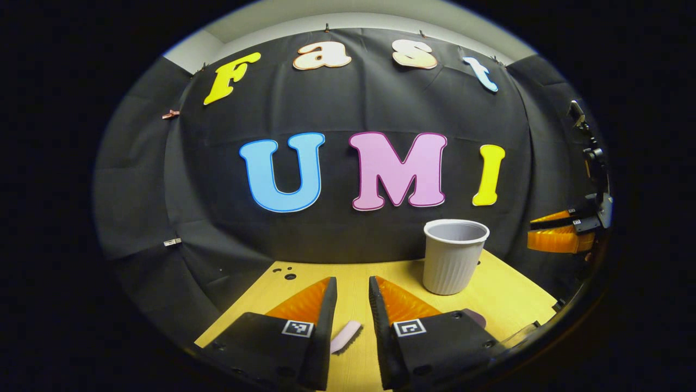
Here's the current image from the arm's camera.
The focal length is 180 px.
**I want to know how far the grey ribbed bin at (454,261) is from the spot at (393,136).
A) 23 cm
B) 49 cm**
B

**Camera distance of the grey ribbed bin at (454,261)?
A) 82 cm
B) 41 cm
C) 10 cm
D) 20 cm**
B

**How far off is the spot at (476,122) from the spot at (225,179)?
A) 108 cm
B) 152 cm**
A

